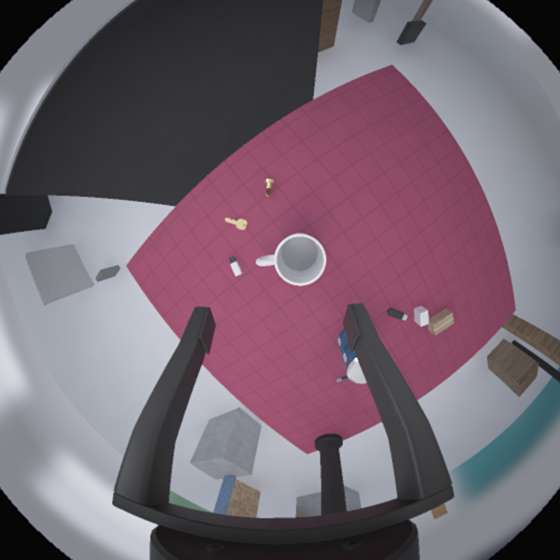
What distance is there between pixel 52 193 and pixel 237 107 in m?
0.64

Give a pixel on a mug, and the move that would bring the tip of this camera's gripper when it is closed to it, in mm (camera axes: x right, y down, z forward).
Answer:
(297, 259), offset (34, -58, 304)

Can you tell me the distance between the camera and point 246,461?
1142 mm

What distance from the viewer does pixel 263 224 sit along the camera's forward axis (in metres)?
0.41

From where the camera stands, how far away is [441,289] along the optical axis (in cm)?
40.7

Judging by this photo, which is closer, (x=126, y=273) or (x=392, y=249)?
(x=392, y=249)

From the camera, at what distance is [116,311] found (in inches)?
56.56

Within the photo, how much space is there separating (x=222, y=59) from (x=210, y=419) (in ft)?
7.40

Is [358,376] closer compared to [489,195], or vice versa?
[358,376]

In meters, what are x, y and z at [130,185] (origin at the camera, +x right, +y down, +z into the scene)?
(-0.504, -0.319, 0.561)

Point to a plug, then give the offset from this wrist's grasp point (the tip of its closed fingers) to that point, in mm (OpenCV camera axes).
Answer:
(235, 266), offset (-88, -46, 311)

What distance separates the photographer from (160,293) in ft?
1.52

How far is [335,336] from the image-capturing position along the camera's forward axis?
45.2 cm

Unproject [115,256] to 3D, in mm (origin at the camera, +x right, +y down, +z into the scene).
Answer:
(-1264, -181, 1325)

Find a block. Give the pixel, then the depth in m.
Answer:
(421, 315), 0.394 m

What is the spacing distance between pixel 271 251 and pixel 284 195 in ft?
0.37

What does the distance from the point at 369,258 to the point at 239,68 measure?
0.62 m

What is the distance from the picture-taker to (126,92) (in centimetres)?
25.3

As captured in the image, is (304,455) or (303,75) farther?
(304,455)

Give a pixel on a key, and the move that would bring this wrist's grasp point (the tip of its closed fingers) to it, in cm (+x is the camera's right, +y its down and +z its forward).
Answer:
(238, 223), offset (-8.1, -13.0, 29.8)

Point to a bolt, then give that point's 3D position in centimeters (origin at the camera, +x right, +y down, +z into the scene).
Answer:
(268, 186), at (-2.1, -17.5, 37.9)

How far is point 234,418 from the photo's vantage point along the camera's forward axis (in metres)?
1.41
